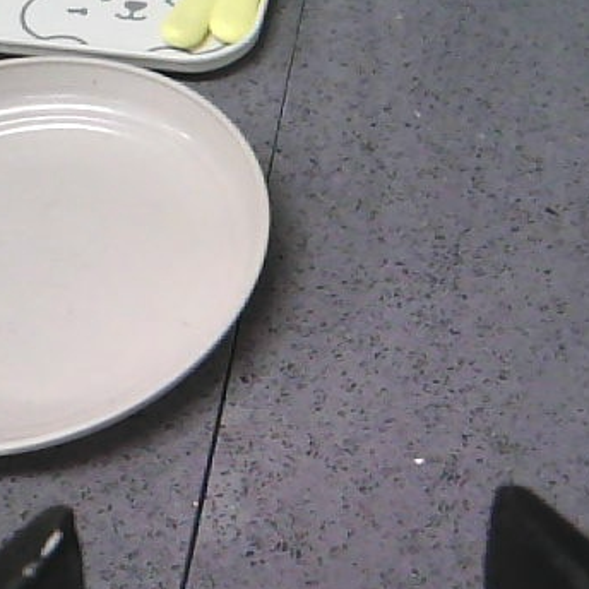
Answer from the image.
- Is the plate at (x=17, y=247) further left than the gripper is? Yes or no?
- yes
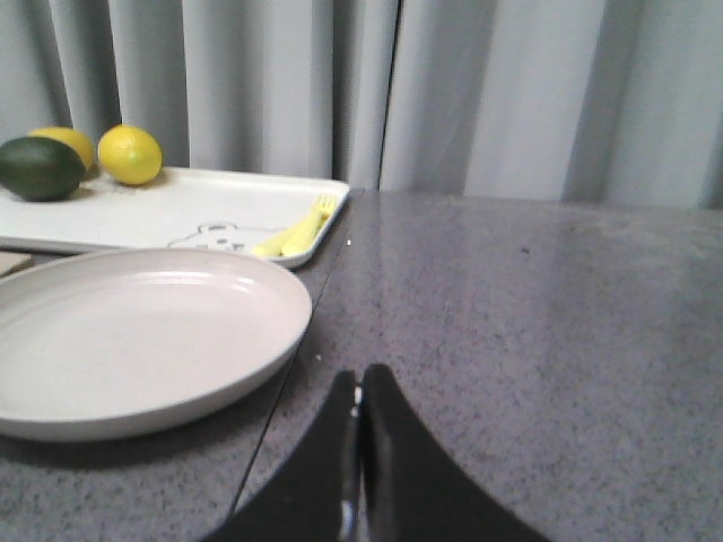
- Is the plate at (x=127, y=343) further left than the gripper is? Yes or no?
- yes
